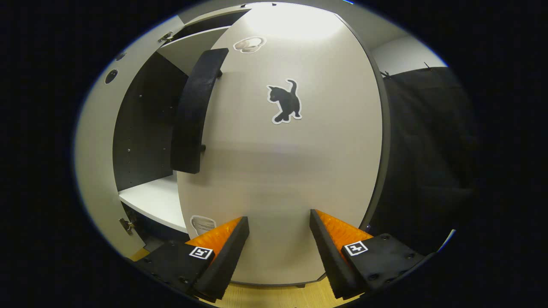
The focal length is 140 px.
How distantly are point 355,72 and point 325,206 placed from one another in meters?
0.213

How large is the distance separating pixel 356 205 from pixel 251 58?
9.98 inches

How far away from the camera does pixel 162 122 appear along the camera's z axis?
1.097ft

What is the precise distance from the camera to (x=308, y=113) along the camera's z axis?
135 mm

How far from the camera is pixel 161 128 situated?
0.336 metres

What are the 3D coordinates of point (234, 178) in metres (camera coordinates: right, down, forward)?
(-0.042, 0.024, 0.138)

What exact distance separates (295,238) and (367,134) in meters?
0.176

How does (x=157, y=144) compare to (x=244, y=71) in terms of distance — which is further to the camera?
(x=157, y=144)

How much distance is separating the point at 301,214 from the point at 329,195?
0.041m

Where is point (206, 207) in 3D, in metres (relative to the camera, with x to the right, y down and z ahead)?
(-0.080, 0.067, 0.139)

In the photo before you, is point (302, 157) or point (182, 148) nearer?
point (182, 148)

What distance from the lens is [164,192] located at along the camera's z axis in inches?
9.98

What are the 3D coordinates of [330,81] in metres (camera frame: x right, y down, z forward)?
(0.069, -0.106, 0.132)

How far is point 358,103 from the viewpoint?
136 millimetres

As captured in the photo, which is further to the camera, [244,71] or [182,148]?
[244,71]

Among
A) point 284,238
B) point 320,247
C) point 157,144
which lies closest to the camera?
point 320,247

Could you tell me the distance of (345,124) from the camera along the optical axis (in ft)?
0.452

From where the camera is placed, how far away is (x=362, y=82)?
133 millimetres

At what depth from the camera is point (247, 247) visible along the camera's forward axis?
147 mm

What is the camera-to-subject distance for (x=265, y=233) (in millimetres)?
145

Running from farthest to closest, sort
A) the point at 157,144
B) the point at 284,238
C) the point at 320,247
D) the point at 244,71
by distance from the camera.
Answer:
1. the point at 157,144
2. the point at 284,238
3. the point at 244,71
4. the point at 320,247

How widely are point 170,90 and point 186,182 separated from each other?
43.6cm

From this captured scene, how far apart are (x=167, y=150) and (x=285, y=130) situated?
485mm
